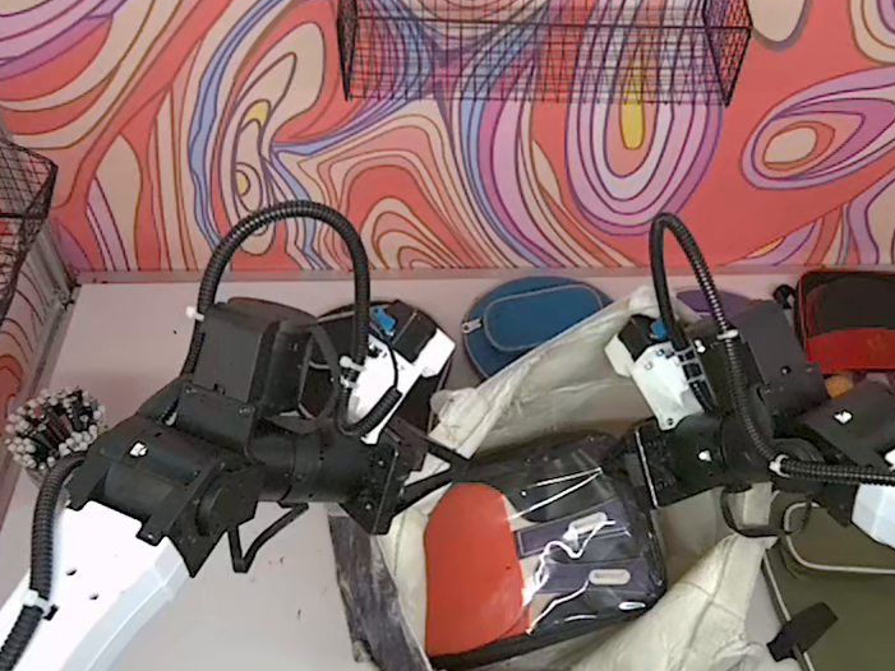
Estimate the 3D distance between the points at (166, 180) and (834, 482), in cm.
87.8
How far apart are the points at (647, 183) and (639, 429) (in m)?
0.544
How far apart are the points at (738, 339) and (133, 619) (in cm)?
40.5
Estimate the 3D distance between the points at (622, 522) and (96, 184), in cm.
77.1
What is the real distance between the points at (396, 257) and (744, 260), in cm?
46.5
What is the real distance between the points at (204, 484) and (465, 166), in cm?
72.9
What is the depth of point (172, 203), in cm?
117.6
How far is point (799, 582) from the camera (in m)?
0.933
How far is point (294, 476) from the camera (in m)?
0.590
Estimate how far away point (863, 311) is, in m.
1.150
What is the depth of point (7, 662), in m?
0.428
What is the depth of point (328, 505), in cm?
61.3
